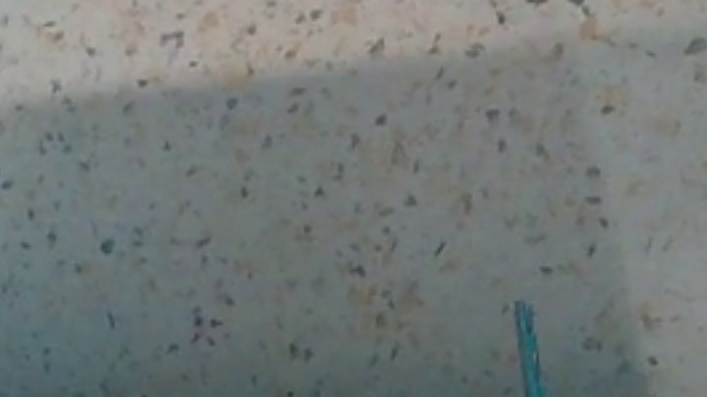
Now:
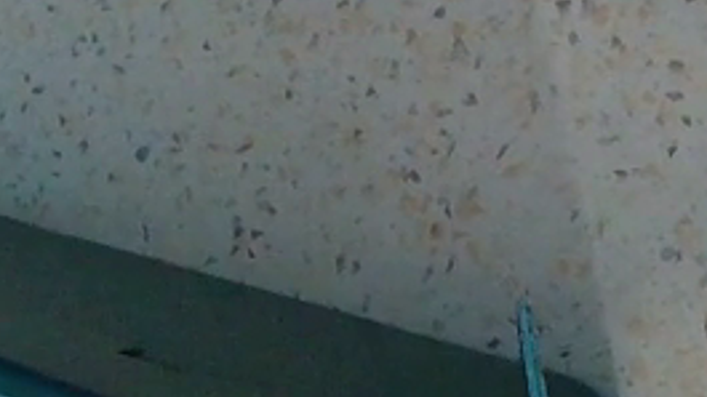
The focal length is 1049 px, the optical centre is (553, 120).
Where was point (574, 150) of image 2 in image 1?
[504, 249]
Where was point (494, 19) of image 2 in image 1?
[431, 127]
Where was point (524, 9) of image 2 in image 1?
[457, 118]
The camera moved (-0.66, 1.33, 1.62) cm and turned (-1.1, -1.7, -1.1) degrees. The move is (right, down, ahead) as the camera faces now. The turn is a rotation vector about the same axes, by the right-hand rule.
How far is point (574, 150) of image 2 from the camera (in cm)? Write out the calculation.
Same point in image 1: (504, 249)
Lens distortion: small
With the camera's turn undone = (504, 249) rotated by (1.1, 1.7, 1.1) degrees = (533, 228)
Disparity in y = 228 - 150 = 78 px
Pixels from centre = 228 - 120 = 108 px
Depth = (focal length · move down - pixels from centre · move ahead) / disparity = (1049 · 1.33 - 108 · 1.62) / 78 = (1395.17 - 174.96) / 78 = 1220.21 / 78 = 15.6 cm
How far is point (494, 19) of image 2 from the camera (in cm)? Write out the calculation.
Same point in image 1: (431, 127)
Lens distortion: small
With the camera's turn undone = (431, 127) rotated by (1.1, 1.7, 1.1) degrees = (463, 105)
Disparity in y = 105 - 19 = 86 px
Pixels from centre = 105 - 120 = -15 px
Depth = (focal length · move down - pixels from centre · move ahead) / disparity = (1049 · 1.33 - (-15) · 1.62) / 86 = (1395.17 - (-24.3)) / 86 = 1419.47 / 86 = 16.5 cm
